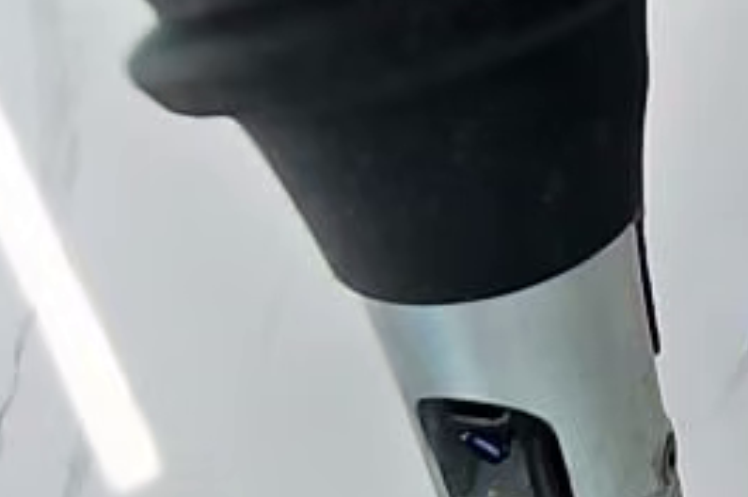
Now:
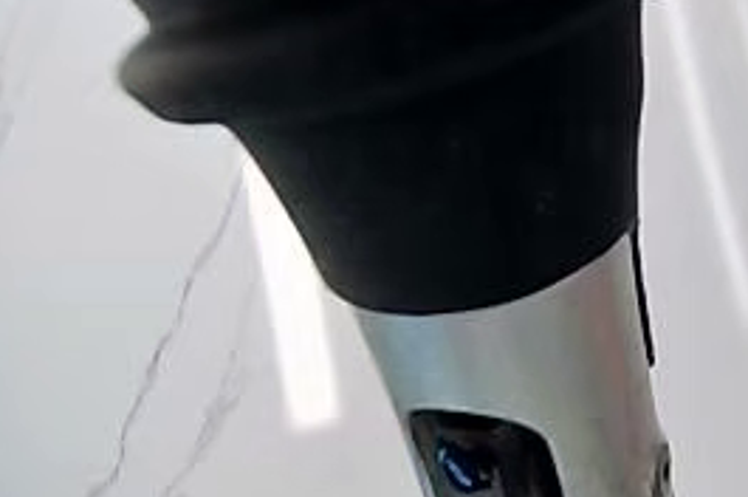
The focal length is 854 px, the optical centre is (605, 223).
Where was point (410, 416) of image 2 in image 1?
on the gripper
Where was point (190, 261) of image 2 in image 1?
[23, 319]
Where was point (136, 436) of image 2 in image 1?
out of view
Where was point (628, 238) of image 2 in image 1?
on the gripper
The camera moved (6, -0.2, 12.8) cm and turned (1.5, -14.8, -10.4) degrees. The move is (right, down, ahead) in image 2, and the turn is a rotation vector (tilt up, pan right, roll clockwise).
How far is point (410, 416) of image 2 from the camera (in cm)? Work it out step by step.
Same point in image 1: it moves with the camera, so can't triangulate
Depth ≈ 7.0 cm
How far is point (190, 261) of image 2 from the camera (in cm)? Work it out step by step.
Same point in image 1: (23, 319)
Lens distortion: small
Without the rotation = (23, 319) rotated by (-1.5, 14.8, 10.4) degrees = (293, 253)
Shift in x = 293 − 190 = 103 px
Pixels from centre = 293 − 605 = -312 px
Depth = (focal length × move right − pixels from centre × move ahead) / shift = (854 × 6 − (-312) × 12.8) / 103 = (5124 − (-3993.6)) / 103 = 9117.6 / 103 = 88.5 cm
